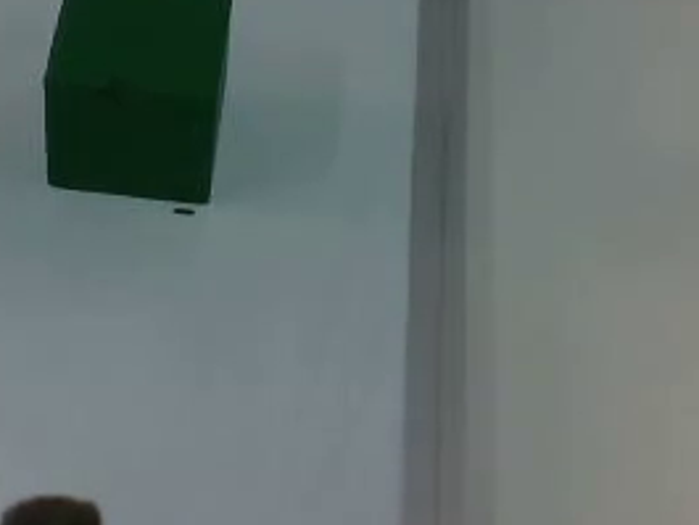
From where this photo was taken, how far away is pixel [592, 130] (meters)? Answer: It's roughly 0.515 meters from the lens.
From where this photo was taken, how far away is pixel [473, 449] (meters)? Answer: It's roughly 0.437 meters from the lens.
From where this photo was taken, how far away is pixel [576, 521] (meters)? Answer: It's roughly 0.428 meters from the lens.
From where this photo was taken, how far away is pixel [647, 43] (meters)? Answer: It's roughly 0.542 meters from the lens.
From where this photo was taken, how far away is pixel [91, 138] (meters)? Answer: It's roughly 0.457 meters from the lens.
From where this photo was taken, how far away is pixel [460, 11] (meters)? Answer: It's roughly 0.542 meters from the lens.
